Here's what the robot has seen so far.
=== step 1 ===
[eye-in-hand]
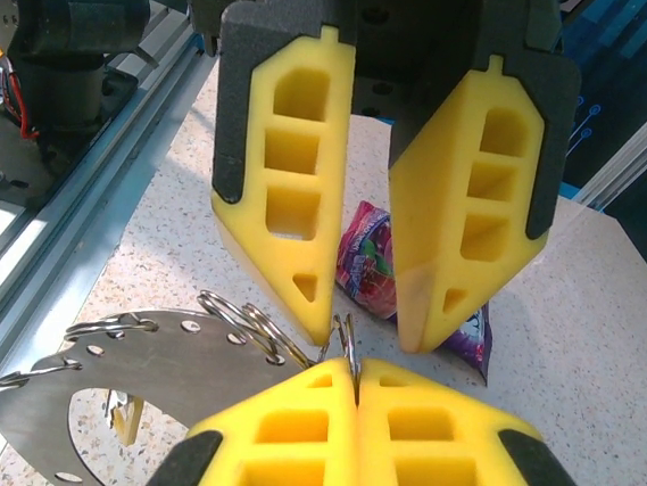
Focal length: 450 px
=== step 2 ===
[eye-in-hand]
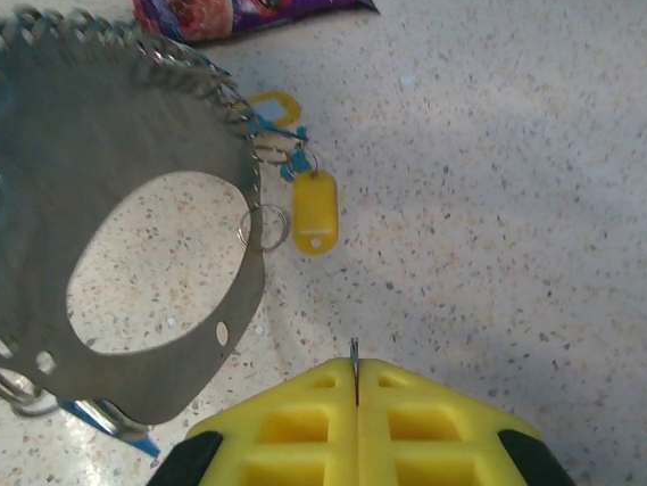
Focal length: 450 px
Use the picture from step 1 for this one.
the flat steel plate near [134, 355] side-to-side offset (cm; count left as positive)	+5.8
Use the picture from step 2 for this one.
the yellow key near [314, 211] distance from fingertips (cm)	14.3
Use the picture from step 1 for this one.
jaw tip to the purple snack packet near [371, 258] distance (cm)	28.7
